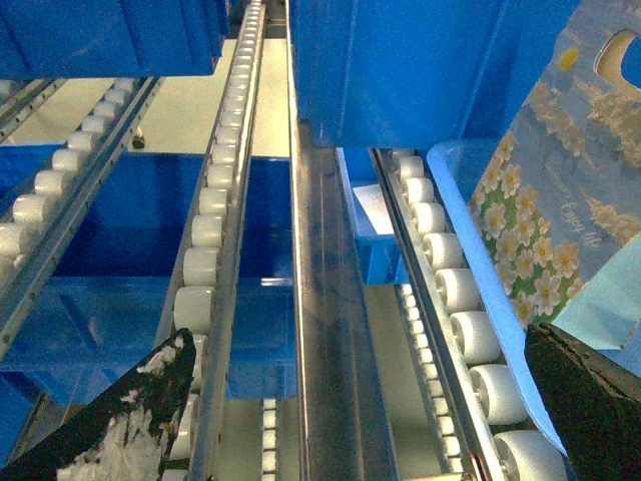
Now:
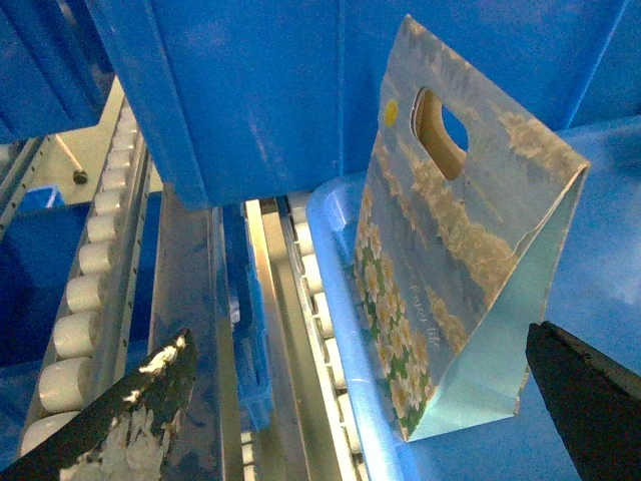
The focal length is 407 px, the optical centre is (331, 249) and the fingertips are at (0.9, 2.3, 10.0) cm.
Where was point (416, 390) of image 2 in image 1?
[550, 297]
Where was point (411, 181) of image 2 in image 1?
[587, 112]
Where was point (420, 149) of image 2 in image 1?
[604, 83]
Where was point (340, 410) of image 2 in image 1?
[454, 325]
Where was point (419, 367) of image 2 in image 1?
[560, 274]
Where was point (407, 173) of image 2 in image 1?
[583, 107]
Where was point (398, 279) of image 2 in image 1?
[544, 204]
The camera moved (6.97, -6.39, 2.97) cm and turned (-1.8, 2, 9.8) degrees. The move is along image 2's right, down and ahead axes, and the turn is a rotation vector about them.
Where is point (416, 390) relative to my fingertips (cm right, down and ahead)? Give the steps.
Match in image 1: (550, 297)
Lens distortion: small
With the camera's turn undone = (550, 297) rotated by (1.8, -2, -9.8) degrees = (535, 247)
Shift in y = 247 - 390 = -143 px
Pixels from centre = 247 - 249 = -2 px
Depth = (focal length * move down - pixels from centre * move ahead) / shift = (407 * (-6.39) - (-2) * 2.97) / (-143) = (-2600.73 - (-5.94)) / (-143) = -2594.79 / (-143) = 18.1 cm
Right of the camera = (x - centre x) * depth / focal length = (416 - 331) * 18.1 / 407 = 3.8 cm
Down from the camera = (y - centre y) * depth / focal length = (390 - 249) * 18.1 / 407 = 6.3 cm
Offset = (right, down, depth) - fingertips = (3.8, 6.3, 18.1) - (0.9, 2.3, 10.0) = (2.9, 4.0, 8.1) cm
Between the fingers? no
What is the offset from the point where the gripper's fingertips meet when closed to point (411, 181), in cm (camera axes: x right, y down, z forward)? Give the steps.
Match in image 1: (587, 112)
Lens distortion: small
With the camera's turn undone = (587, 112) rotated by (1.8, -2, -9.8) degrees = (543, 60)
Shift in x = 543 - 411 = 132 px
Pixels from centre = 543 - 331 = 212 px
Depth = (focal length * move right - pixels from centre * move ahead) / shift = (407 * 6.97 - 212 * 2.97) / 132 = (2836.79 - 629.64) / 132 = 2207.15 / 132 = 16.7 cm
Right of the camera = (x - centre x) * depth / focal length = (411 - 331) * 16.7 / 407 = 3.3 cm
Down from the camera = (y - centre y) * depth / focal length = (181 - 249) * 16.7 / 407 = -2.8 cm
Offset = (right, down, depth) - fingertips = (3.3, -2.8, 16.7) - (0.9, 2.3, 10.0) = (2.4, -5.1, 6.7) cm
Between the fingers? no
